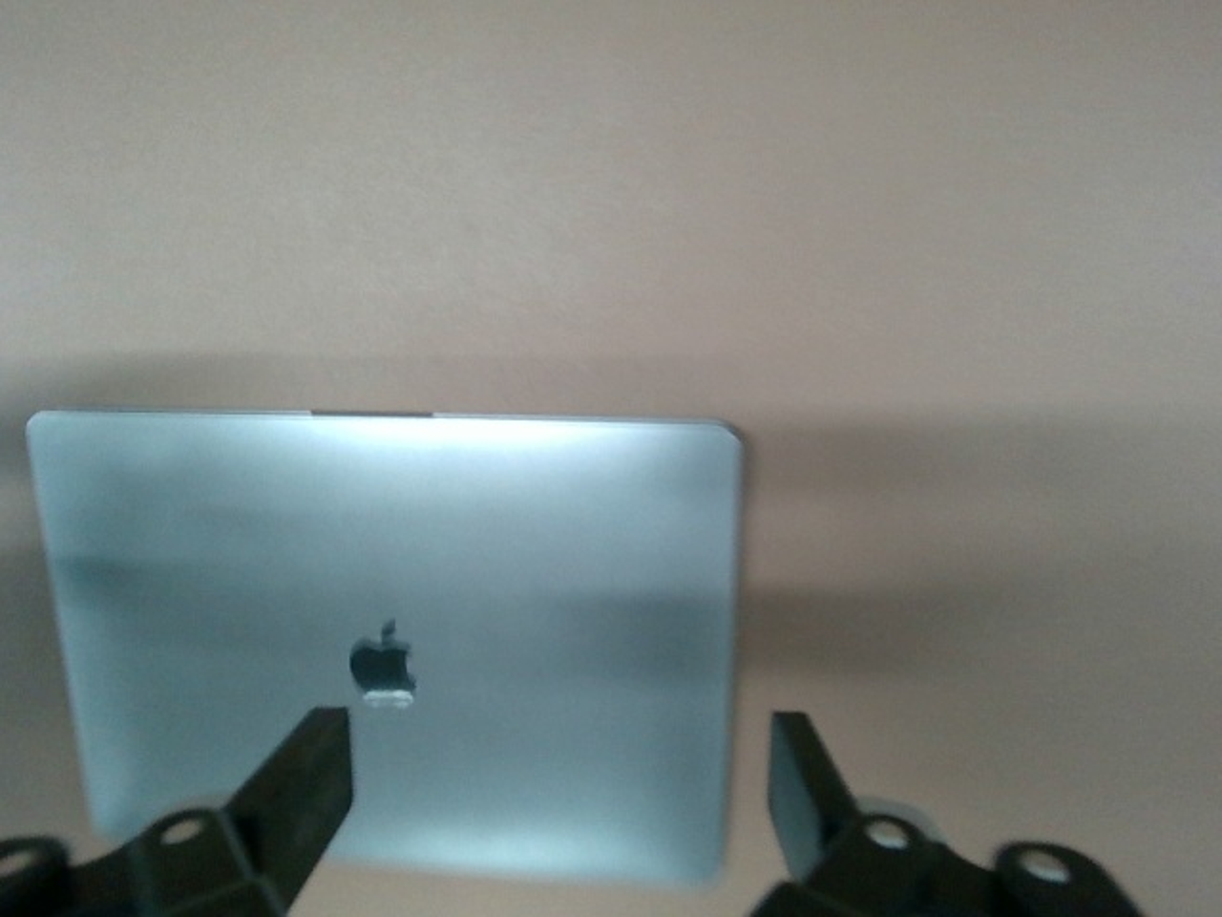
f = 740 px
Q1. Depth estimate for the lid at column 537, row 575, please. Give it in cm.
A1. about 31.6 centimeters

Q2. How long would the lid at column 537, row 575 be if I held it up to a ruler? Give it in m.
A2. about 0.312 meters

